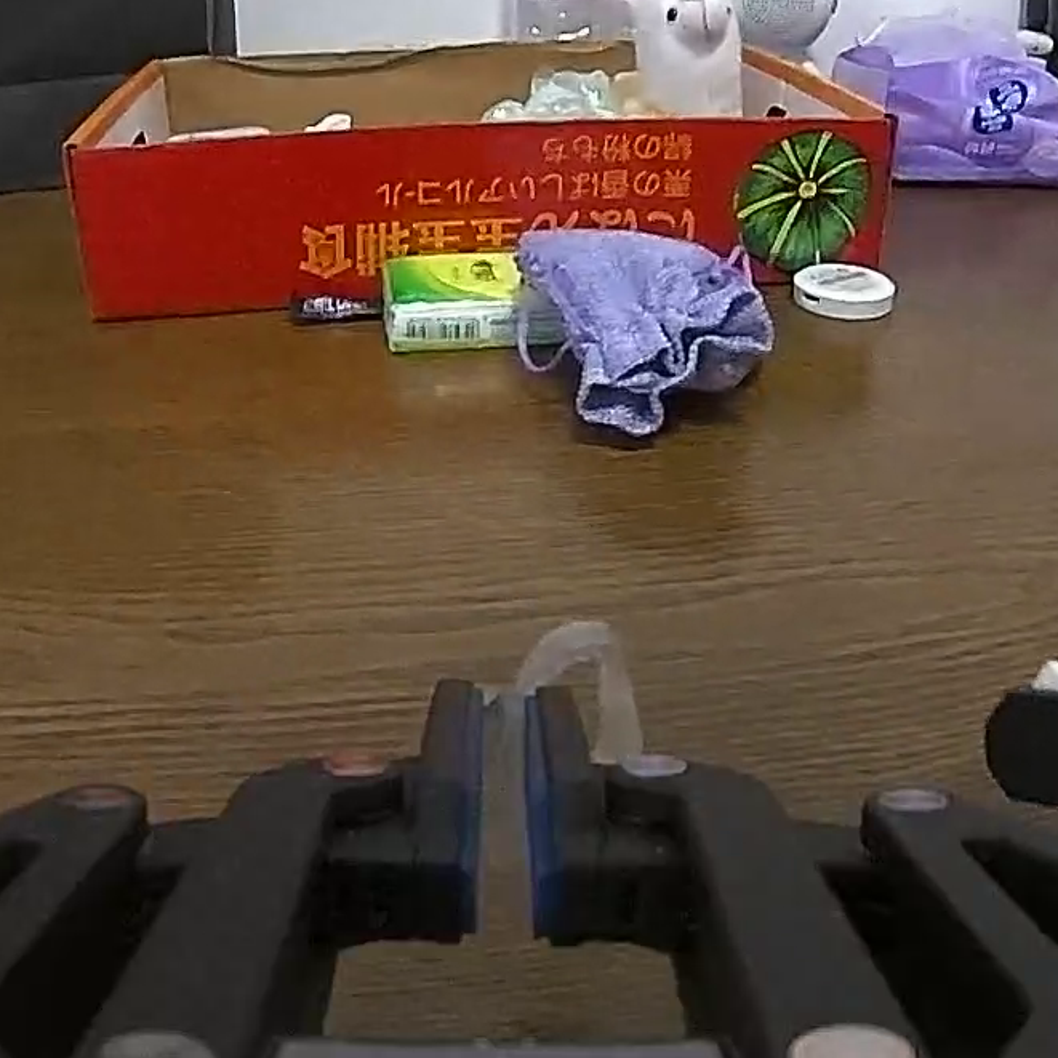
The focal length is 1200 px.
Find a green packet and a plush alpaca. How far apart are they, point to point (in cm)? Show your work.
Green packet: at (450, 303), depth: about 40.8 cm
Plush alpaca: at (690, 44), depth: about 53.3 cm
Offset in the image plane: about 17.1 cm
Depth offset = 53.3 - 40.8 = 12.5 cm
Straight-line distance = sqrt(offset in the image plane^2 + depth offset^2) = sqrt(17.1^2 + 12.5^2) = 21.2 cm
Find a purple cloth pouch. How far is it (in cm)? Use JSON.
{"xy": [650, 332], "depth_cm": 33.5}
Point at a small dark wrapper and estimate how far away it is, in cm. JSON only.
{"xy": [330, 308], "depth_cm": 43.8}
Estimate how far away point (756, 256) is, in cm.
46.9
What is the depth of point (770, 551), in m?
0.30
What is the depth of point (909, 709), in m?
0.24
